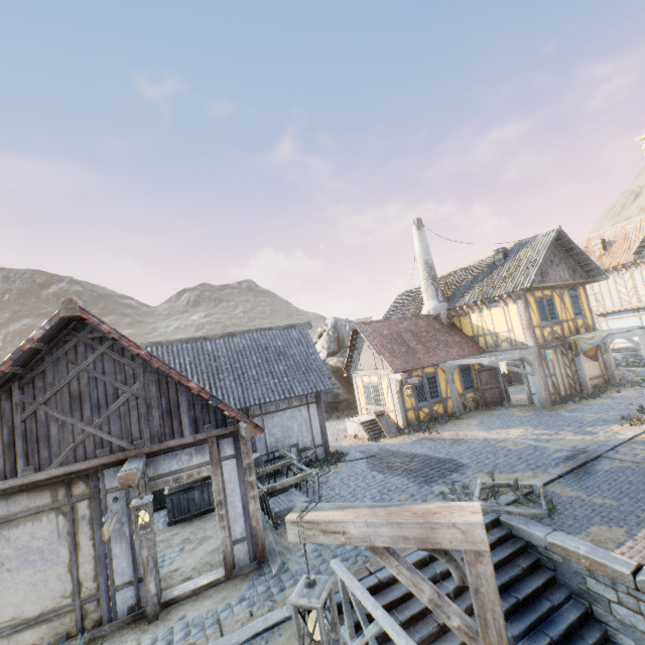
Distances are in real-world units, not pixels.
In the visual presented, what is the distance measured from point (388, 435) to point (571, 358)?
10.8 m

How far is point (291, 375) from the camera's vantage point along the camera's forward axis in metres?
13.4

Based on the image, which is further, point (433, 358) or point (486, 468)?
point (433, 358)

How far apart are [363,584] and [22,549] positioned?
239 inches

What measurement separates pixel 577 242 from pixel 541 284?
1411cm

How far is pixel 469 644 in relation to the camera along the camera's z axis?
223 centimetres

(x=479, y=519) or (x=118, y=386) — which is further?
(x=118, y=386)

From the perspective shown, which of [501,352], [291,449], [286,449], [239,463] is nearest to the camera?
[239,463]

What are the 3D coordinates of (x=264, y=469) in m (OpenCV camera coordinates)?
(-1.86, 4.71, 10.37)

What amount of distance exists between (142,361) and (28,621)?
183 inches

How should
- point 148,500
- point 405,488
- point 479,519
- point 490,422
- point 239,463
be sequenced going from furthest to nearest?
point 490,422
point 405,488
point 239,463
point 148,500
point 479,519

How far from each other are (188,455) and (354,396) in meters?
17.5

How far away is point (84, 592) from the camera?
5.88 meters

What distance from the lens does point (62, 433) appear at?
5.94 m

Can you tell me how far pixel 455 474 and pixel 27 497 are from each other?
10453 mm

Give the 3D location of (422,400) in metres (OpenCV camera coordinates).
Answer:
(5.13, 4.00, 16.50)

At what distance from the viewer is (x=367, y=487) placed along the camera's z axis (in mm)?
10203

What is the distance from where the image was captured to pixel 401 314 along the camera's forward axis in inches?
982

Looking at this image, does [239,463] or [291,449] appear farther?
[291,449]

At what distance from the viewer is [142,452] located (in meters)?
6.34

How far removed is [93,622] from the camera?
586 cm

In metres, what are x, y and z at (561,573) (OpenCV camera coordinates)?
(4.67, 4.91, 6.29)

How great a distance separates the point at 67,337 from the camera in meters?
6.20
